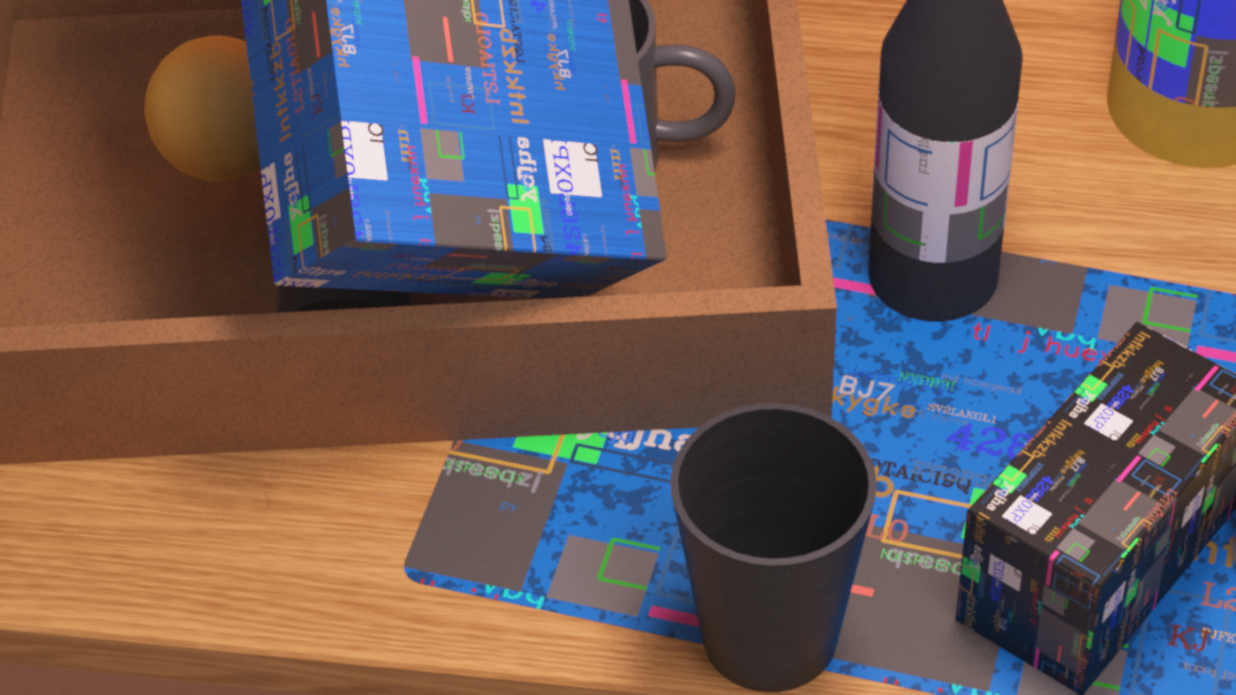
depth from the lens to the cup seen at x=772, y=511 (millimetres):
1161
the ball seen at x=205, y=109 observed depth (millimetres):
1271
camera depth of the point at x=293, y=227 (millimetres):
1144
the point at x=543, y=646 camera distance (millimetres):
1177
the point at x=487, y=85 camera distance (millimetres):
1168
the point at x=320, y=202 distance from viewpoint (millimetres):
1128
